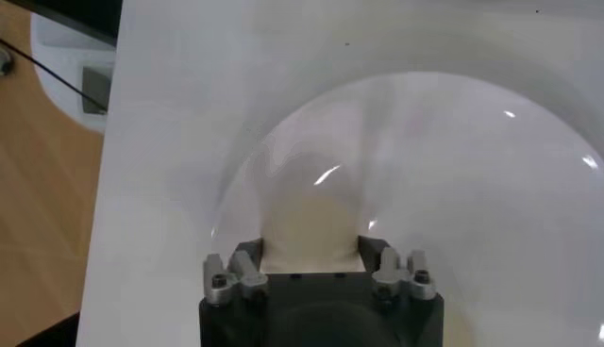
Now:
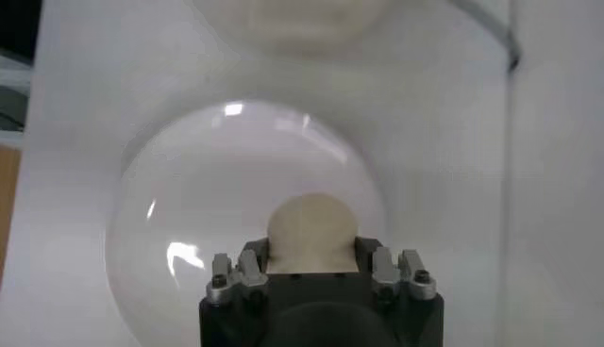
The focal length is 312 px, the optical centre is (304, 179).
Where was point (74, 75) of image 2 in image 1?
[166, 42]
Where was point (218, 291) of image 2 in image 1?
on the gripper
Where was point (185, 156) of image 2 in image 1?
[314, 157]
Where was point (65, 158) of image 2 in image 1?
[154, 154]
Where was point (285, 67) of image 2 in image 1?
[462, 26]
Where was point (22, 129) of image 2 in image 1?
[104, 112]
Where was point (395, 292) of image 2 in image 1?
on the gripper
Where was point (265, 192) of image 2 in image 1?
[426, 215]
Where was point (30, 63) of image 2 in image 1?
[113, 42]
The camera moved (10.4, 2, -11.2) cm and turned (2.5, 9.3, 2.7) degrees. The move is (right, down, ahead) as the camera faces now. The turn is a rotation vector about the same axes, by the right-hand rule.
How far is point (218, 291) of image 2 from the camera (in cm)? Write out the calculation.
In image 1: it moves with the camera, so can't triangulate
Depth by eye ≈ 14.0 cm
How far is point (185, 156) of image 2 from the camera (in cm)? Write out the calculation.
In image 1: (314, 157)
Lens distortion: small
With the camera's turn undone = (314, 157) rotated by (-2.5, -9.3, -2.7) degrees = (262, 171)
Disparity in x = 262 − 185 = 77 px
Pixels from centre = 262 − 304 = -42 px
Depth = (focal length × move right − pixels from centre × move ahead) ÷ disparity = (312 × 10.4 − (-42) × (-11.2)) ÷ 77 = (3244.8 − 470.4) ÷ 77 = 2774.4 ÷ 77 = 36.0 cm
